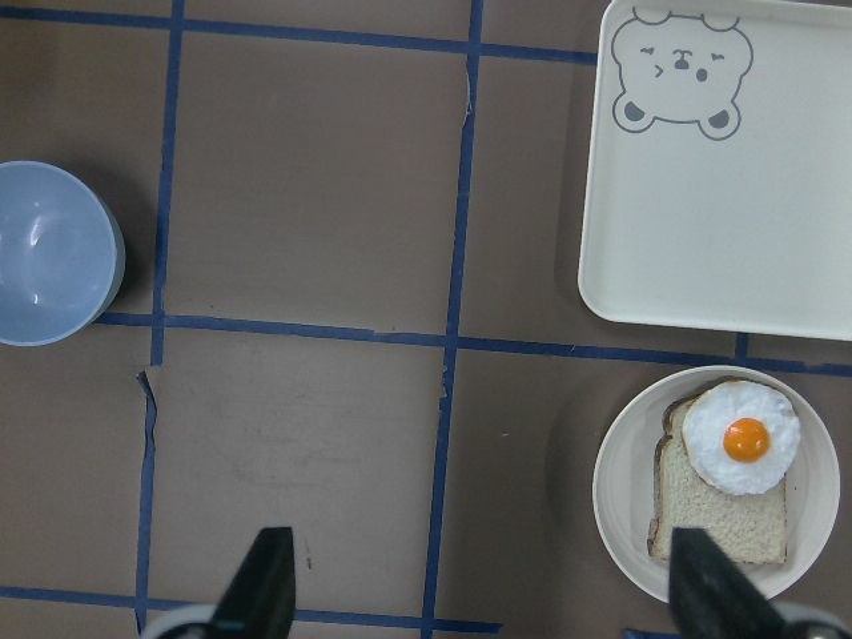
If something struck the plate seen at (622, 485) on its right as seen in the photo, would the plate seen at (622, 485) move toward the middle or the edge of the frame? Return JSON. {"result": "the middle"}
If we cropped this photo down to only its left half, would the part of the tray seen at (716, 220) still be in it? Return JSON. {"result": "no"}
